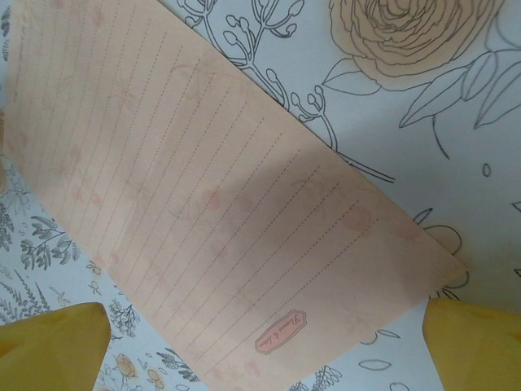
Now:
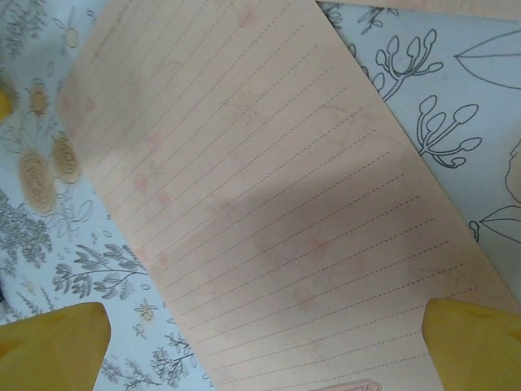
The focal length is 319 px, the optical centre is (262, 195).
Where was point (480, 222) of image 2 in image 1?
[323, 85]
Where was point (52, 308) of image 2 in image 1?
[27, 289]
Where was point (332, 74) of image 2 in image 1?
out of view
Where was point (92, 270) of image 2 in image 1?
[47, 238]
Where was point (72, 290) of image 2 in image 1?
[37, 264]
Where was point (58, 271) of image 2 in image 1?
[23, 248]
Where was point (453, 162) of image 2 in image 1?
[287, 31]
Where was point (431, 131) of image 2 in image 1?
[263, 6]
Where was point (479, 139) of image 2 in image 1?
[302, 1]
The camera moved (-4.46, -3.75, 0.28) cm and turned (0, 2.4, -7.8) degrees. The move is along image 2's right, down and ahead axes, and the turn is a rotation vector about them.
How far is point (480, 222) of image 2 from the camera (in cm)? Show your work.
Match in image 1: (323, 85)
Lens distortion: small
Corrected for the turn = (323, 85) rotated by (0, -2.4, 7.8) degrees = (323, 94)
Disparity in x = 323 - 480 = -157 px
Pixels from centre = 323 - 262 = 61 px
Depth = (focal length * move right - pixels from centre * move ahead) / disparity = (319 * (-4.46) - 61 * 0.28) / (-157) = (-1422.74 - 17.08) / (-157) = -1439.82 / (-157) = 9.2 cm
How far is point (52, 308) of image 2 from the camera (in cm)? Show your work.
Match in image 1: (27, 289)
Lens distortion: small
Corrected for the turn = (27, 289) rotated by (0, -2.4, 7.8) degrees = (-5, 257)
Disparity in x = -5 - 52 = -57 px
Pixels from centre = -5 - 262 = -267 px
Depth = (focal length * move right - pixels from centre * move ahead) / disparity = (319 * (-4.46) - (-267) * 0.28) / (-57) = (-1422.74 - (-74.76)) / (-57) = -1347.98 / (-57) = 23.6 cm
